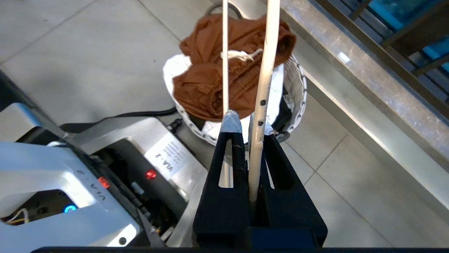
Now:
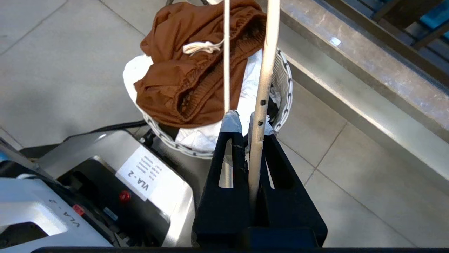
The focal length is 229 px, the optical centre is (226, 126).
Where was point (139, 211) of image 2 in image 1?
[162, 189]
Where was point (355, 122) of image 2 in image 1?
[356, 133]
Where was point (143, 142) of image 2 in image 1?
[170, 130]
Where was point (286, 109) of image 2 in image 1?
[299, 115]
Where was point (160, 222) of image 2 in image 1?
[179, 200]
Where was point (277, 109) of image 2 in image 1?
[290, 114]
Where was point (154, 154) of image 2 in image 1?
[179, 141]
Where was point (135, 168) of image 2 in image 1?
[162, 152]
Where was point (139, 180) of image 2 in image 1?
[165, 162]
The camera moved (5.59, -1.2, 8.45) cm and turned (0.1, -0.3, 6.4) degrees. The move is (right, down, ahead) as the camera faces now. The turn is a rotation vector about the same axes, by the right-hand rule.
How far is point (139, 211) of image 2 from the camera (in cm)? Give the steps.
Match in image 1: (162, 189)
Lens distortion: small
Without the rotation = (162, 189) rotated by (-0.1, 0.3, -6.4) degrees = (171, 196)
Parallax in x = 171 − 139 = 32 px
Pixels from centre = 171 − 226 = -55 px
Depth = (focal length × move right − pixels from centre × move ahead) ÷ parallax = (229 × 5.59 − (-55) × 8.45) ÷ 32 = (1280.11 − (-464.75)) ÷ 32 = 1744.86 ÷ 32 = 54.5 cm
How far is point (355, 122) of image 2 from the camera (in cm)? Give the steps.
Match in image 1: (356, 133)
Lens distortion: small
Without the rotation = (356, 133) rotated by (-0.1, 0.3, -6.4) degrees = (358, 119)
Parallax in x = 358 − 355 = 3 px, too small to triangulate
Depth by eye ≈ 85.6 cm
